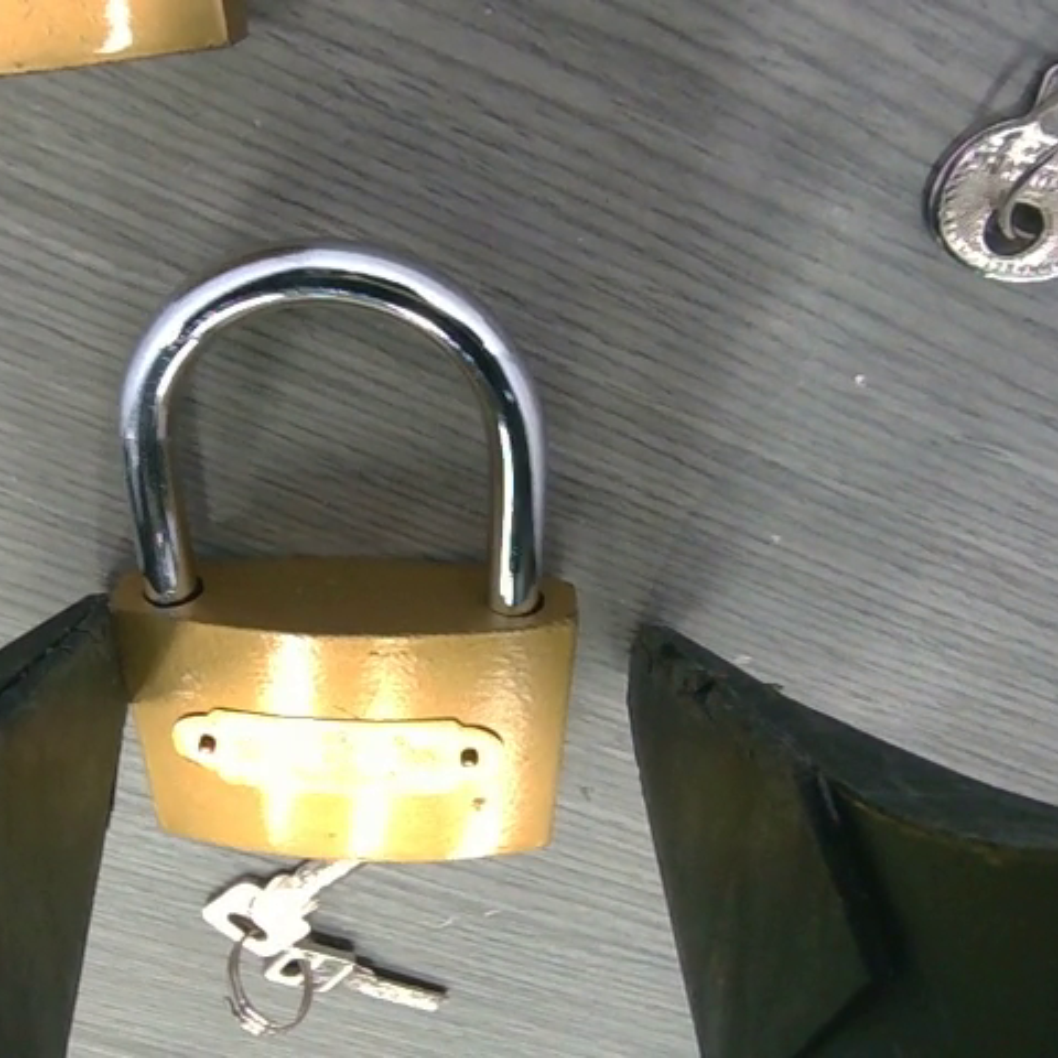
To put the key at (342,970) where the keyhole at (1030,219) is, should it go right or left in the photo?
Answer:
Right
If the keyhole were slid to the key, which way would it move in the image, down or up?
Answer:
Down
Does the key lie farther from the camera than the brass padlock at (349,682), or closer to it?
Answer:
Farther
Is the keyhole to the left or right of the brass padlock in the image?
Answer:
Right
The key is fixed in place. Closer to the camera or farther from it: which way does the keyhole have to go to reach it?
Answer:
Farther
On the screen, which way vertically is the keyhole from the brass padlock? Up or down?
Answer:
Up
